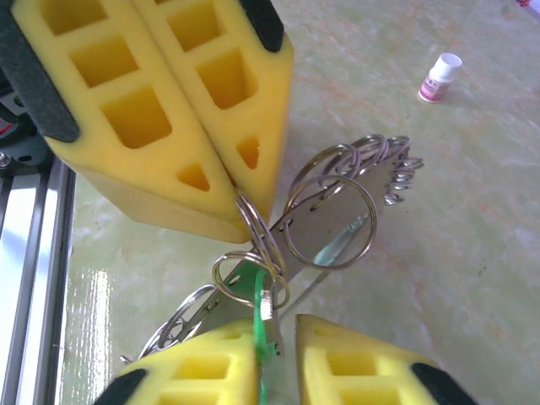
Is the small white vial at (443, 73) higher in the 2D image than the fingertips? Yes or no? Yes
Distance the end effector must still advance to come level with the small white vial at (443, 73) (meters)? 0.329 m
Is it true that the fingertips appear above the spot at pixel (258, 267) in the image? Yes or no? No
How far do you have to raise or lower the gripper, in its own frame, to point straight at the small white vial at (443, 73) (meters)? 0.050 m up
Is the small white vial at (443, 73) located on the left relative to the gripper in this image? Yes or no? No
